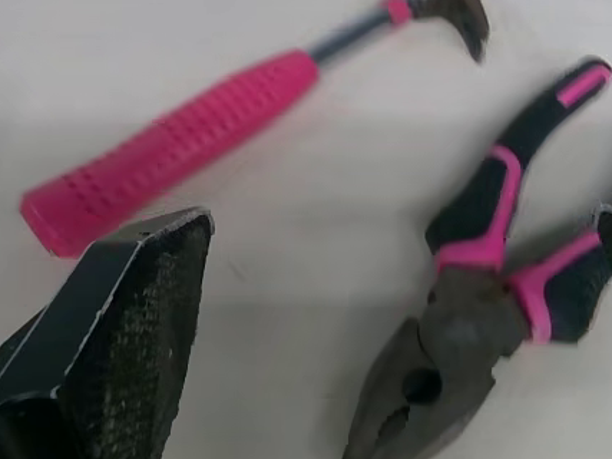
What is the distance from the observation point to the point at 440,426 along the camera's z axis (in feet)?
0.42

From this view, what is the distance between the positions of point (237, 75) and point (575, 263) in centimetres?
11.6

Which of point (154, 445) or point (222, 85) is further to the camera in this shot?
point (222, 85)

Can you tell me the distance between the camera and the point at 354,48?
0.671ft

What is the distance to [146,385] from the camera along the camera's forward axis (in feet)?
0.24

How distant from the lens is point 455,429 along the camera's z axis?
0.418ft

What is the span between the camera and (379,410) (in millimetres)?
131

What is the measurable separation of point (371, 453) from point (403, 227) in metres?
0.06

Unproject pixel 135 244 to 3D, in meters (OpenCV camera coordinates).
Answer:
(-0.022, 0.002, 0.074)

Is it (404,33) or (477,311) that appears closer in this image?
(477,311)

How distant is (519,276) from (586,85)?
0.08 m

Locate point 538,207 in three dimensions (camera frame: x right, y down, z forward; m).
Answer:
(0.070, -0.007, 0.165)

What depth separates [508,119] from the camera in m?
0.18

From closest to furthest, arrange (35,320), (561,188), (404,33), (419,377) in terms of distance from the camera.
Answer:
(35,320) < (419,377) < (561,188) < (404,33)

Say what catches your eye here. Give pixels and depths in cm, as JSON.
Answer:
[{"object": "hammer", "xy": [232, 121], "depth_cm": 17.8}, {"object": "pliers", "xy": [505, 281], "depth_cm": 14.6}]

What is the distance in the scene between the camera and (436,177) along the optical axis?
0.570 feet

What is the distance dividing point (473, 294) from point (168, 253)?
0.09 meters

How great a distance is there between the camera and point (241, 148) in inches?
7.19
